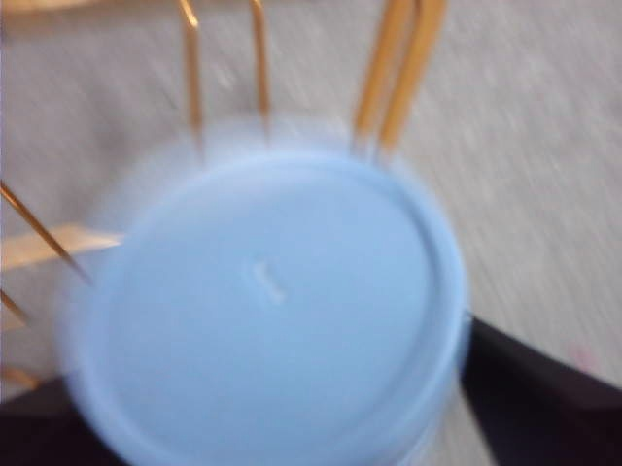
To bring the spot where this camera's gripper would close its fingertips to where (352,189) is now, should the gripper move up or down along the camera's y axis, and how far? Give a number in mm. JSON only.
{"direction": "up", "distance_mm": 35}

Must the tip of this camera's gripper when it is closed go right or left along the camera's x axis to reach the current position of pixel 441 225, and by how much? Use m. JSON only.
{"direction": "right", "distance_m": 0.023}

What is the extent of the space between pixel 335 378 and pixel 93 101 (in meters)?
0.279

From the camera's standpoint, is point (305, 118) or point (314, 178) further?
point (305, 118)

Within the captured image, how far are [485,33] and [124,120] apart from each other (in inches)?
11.14

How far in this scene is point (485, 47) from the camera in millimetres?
349

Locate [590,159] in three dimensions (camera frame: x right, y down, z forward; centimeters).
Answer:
(18.4, -5.0, 29.9)

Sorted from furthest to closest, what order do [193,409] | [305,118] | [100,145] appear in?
[305,118] > [100,145] > [193,409]

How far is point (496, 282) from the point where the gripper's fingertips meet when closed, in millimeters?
150

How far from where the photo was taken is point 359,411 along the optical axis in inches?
2.65

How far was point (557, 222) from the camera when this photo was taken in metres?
0.270

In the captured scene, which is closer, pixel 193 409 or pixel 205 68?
pixel 193 409

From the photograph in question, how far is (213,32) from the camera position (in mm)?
326

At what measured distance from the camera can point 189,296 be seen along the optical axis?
0.249 feet

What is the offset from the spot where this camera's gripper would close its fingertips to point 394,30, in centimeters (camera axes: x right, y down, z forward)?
(3.4, -11.7, 6.4)

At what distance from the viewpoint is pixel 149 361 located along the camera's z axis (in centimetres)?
7.1

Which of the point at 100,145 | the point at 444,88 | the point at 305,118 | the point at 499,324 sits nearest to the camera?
the point at 499,324

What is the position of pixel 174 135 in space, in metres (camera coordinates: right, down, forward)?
(-0.089, -0.061, 0.275)

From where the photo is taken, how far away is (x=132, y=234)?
81mm

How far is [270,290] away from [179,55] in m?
0.284

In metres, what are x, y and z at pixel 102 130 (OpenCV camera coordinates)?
(-0.132, -0.063, 0.272)

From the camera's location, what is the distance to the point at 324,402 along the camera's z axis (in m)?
0.068

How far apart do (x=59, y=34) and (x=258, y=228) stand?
31.9 cm

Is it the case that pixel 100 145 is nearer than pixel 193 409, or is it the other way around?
pixel 193 409

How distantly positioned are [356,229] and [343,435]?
35 millimetres

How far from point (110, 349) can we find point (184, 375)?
0.013 meters

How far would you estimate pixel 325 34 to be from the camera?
0.336m
